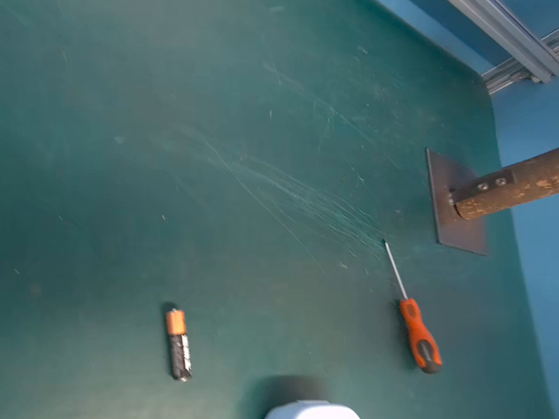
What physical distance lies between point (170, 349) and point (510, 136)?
2.473ft

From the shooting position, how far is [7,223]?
0.181 metres

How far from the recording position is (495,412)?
0.486 m

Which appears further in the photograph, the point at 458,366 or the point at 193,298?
the point at 458,366

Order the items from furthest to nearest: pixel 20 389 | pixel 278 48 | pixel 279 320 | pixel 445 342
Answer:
pixel 445 342 → pixel 278 48 → pixel 279 320 → pixel 20 389

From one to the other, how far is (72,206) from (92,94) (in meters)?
0.088

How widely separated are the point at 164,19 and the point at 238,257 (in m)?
0.216

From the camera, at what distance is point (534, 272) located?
66.1 cm

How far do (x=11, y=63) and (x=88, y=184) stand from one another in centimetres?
9.3

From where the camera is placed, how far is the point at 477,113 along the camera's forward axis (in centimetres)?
69.7

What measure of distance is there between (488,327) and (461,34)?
467 millimetres

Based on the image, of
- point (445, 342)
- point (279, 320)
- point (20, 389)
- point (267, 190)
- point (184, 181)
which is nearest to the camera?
point (20, 389)

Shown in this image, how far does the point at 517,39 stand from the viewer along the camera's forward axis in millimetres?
636

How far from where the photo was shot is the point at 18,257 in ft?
0.588

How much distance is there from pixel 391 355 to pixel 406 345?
0.031 m

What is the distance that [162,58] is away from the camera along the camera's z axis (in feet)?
0.949

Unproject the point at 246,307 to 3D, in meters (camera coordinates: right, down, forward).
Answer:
(-0.031, 0.082, 0.276)

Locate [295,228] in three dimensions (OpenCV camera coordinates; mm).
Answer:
(13, 20, 337)

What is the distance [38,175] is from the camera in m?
0.200

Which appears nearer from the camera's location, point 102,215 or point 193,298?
point 102,215

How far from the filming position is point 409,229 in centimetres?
46.4

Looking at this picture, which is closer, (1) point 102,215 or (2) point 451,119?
(1) point 102,215

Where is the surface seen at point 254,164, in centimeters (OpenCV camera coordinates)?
(-2.7, -3.9, 32.5)
